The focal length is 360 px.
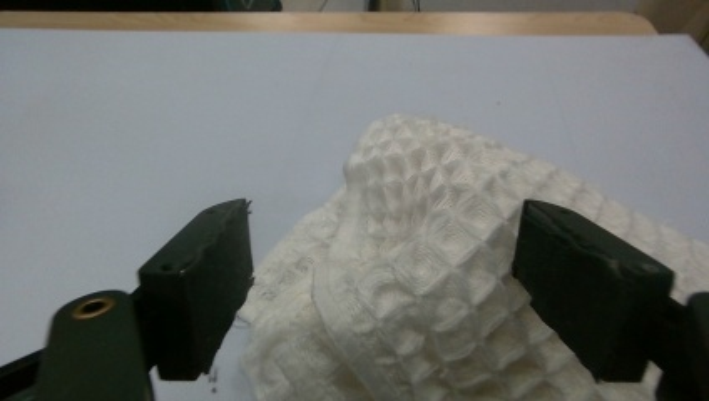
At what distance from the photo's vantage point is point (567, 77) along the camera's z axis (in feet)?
0.819

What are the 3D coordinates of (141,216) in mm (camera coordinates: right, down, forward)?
(-116, 9, 197)

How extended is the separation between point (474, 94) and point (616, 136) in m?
0.086

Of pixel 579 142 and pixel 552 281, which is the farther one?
pixel 579 142

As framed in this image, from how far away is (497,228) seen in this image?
0.293 ft

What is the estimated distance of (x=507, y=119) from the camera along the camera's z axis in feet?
0.738

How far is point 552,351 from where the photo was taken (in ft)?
0.278

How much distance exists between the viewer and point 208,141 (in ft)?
0.772

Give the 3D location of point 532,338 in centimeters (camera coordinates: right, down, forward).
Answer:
(4.2, 3.2, 8.5)

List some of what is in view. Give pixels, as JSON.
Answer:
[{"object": "bunched waffle cloth", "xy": [435, 276]}]

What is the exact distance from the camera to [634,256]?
2.56 inches

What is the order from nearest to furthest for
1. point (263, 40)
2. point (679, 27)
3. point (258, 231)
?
point (258, 231)
point (263, 40)
point (679, 27)

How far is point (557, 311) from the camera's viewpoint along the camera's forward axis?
2.95 inches

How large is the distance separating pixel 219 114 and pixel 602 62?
275 mm

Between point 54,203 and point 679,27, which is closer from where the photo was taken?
point 54,203

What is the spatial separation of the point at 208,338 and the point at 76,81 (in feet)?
1.109

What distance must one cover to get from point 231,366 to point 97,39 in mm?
377

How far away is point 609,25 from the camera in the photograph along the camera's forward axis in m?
0.330
